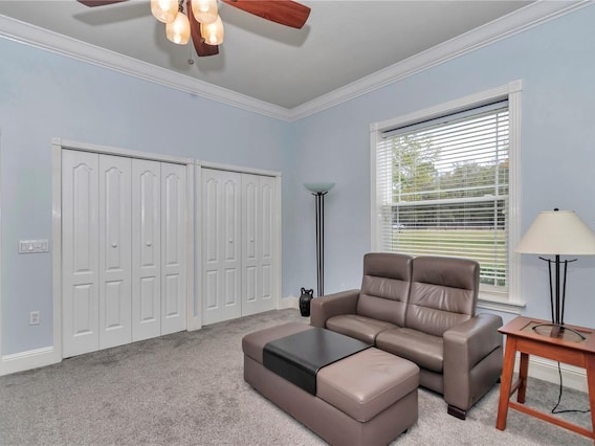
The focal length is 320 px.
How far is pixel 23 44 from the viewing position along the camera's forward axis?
2.81 meters

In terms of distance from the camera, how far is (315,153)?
454 cm

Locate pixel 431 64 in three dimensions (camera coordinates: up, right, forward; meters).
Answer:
(1.63, 1.37, 3.25)

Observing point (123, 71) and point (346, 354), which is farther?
point (123, 71)

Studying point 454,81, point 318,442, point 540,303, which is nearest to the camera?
point 318,442

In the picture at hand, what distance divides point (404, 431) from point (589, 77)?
282 centimetres

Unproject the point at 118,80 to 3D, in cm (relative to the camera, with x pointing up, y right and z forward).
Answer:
(150, -188, 332)

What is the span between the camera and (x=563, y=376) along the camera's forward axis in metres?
2.41

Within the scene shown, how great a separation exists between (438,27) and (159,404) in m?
3.82

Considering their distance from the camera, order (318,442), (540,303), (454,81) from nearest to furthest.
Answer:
(318,442)
(540,303)
(454,81)

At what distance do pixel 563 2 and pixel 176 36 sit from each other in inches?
113

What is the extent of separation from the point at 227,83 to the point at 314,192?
68.3 inches

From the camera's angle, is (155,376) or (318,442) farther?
(155,376)

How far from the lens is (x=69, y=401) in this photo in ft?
7.38

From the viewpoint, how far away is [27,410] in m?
2.14

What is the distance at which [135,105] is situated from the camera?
3435mm

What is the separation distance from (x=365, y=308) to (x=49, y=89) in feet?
11.9

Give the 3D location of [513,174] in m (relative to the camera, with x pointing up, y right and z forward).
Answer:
(0.41, 1.84, 2.69)

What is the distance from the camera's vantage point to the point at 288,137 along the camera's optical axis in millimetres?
4894

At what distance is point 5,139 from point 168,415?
2.67m

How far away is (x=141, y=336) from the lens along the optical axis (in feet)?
11.4

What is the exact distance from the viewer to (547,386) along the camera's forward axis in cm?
241

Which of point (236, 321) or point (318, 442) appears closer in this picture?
point (318, 442)
